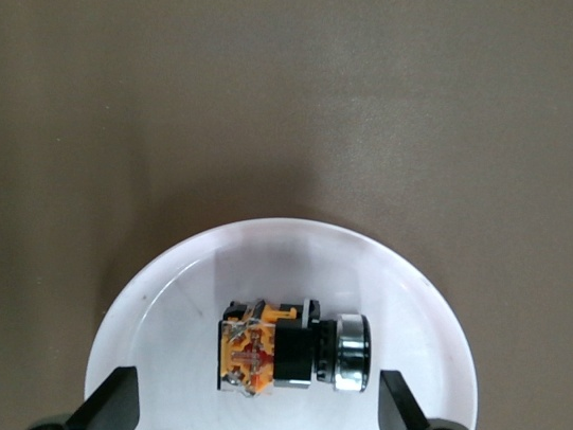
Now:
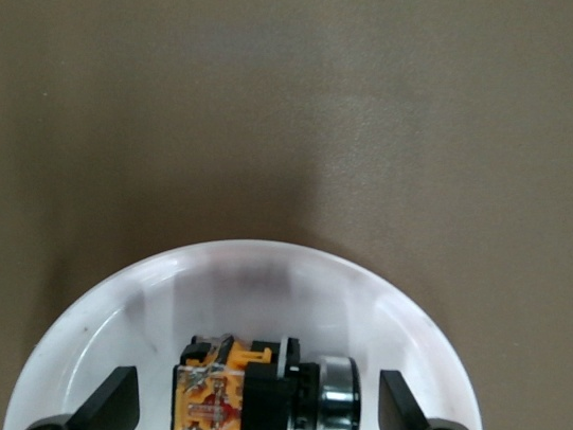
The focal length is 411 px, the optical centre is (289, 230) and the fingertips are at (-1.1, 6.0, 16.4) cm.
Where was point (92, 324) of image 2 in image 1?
[150, 293]
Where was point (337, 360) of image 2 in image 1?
[351, 317]
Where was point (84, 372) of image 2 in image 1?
[144, 332]
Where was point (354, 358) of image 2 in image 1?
[365, 315]
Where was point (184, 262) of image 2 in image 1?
[222, 239]
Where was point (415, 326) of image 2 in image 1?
[417, 289]
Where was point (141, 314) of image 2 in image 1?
[188, 283]
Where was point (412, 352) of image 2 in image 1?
[415, 311]
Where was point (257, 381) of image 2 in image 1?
[285, 330]
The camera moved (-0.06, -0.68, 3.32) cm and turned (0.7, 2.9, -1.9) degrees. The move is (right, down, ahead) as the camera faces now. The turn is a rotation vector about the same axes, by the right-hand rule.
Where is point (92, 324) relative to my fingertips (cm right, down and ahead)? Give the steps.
In image 1: (150, 293)
Lens distortion: small
Without the rotation = (150, 293) rotated by (-0.7, -2.9, 1.9) degrees = (124, 294)
Parallax in x = 124 − 92 = 32 px
Pixels from centre = 124 − 289 = -165 px
Depth = (focal length × move right − pixels from centre × move ahead) ÷ parallax = (411 × (-0.06) − (-165) × 3.32) ÷ 32 = (-24.66 − (-547.8)) ÷ 32 = 523.14 ÷ 32 = 16.3 cm
Right of the camera = (x − centre x) × depth ÷ focal length = (92 − 289) × 16.3 ÷ 411 = -7.8 cm
Down from the camera = (y − centre y) × depth ÷ focal length = (324 − 230) × 16.3 ÷ 411 = 3.7 cm
From the fingertips = (right, down, depth) − fingertips = (-7.8, 3.7, 16.3) − (-1.1, 6.0, 16.4) = (-6.7, -2.3, -0.1) cm
Between the fingers? no
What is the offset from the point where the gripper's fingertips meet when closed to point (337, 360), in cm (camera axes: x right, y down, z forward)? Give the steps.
In image 1: (351, 317)
Lens distortion: small
Without the rotation = (351, 317) rotated by (-0.7, -2.9, 1.9) degrees = (327, 323)
Parallax in y = 323 − 360 = -37 px
Pixels from centre = 323 − 230 = 93 px
Depth = (focal length × move down − pixels from centre × move ahead) ÷ parallax = (411 × (-0.68) − 93 × 3.32) ÷ (-37) = (-279.48 − 308.76) ÷ (-37) = -588.24 ÷ (-37) = 15.9 cm
Right of the camera = (x − centre x) × depth ÷ focal length = (337 − 289) × 15.9 ÷ 411 = 1.9 cm
Down from the camera = (y − centre y) × depth ÷ focal length = (360 − 230) × 15.9 ÷ 411 = 5.0 cm
From the fingertips = (right, down, depth) − fingertips = (1.9, 5.0, 15.9) − (-1.1, 6.0, 16.4) = (3.0, -1.0, -0.5) cm
Between the fingers? maybe
